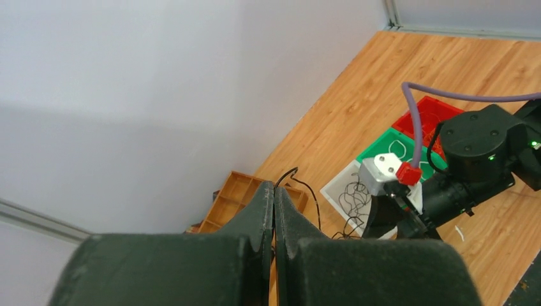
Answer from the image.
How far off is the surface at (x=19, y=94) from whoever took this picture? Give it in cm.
53.9 cm
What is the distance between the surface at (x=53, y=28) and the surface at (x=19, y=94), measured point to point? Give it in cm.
14.6 cm
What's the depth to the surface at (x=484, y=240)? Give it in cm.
53.1 cm
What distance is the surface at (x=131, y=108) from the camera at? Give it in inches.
26.2 in
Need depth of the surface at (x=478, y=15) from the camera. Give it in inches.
32.6 in
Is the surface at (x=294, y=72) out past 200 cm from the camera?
no
